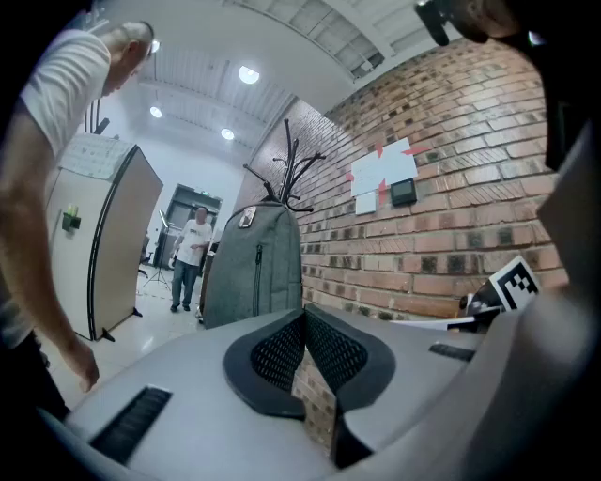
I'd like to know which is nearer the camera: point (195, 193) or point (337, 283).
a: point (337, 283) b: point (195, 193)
a

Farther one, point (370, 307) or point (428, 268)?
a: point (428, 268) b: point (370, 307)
b

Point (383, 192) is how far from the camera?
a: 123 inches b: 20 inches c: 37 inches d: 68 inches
b

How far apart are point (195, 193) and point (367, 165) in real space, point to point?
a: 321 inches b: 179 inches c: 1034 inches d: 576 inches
b

